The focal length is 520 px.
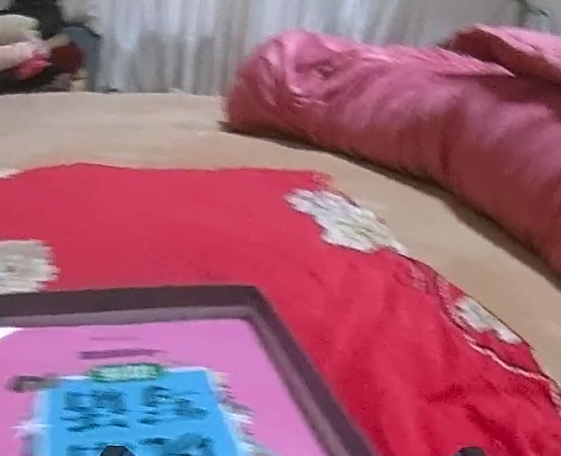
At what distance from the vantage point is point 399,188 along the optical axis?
0.909 meters

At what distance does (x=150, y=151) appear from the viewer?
94.1 cm

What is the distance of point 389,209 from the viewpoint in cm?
76.6

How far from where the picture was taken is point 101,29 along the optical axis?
2.551 metres

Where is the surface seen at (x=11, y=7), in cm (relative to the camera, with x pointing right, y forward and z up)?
(-141.2, 232.9, 122.7)

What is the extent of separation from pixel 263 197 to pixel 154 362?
0.394 meters

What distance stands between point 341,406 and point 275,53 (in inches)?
40.11

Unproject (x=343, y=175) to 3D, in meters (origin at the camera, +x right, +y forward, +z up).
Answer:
(0.112, 0.928, 0.096)

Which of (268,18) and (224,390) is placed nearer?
(224,390)

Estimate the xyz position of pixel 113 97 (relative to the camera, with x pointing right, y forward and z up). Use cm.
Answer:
(-55.0, 164.1, 45.0)

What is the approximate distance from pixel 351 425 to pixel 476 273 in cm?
37.6

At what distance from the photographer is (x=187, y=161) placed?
0.895m

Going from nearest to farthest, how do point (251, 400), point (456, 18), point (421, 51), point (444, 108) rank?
point (251, 400) < point (444, 108) < point (421, 51) < point (456, 18)

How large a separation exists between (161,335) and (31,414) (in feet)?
0.395

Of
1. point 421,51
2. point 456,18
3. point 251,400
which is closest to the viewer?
point 251,400

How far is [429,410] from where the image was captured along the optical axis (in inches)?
12.60

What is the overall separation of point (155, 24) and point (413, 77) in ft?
6.798

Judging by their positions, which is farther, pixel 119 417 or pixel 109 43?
pixel 109 43

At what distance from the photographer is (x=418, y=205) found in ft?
2.666

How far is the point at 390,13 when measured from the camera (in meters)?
3.026

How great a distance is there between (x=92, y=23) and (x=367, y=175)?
2199mm

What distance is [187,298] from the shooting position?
0.393 meters

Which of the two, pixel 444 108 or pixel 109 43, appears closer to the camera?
pixel 444 108
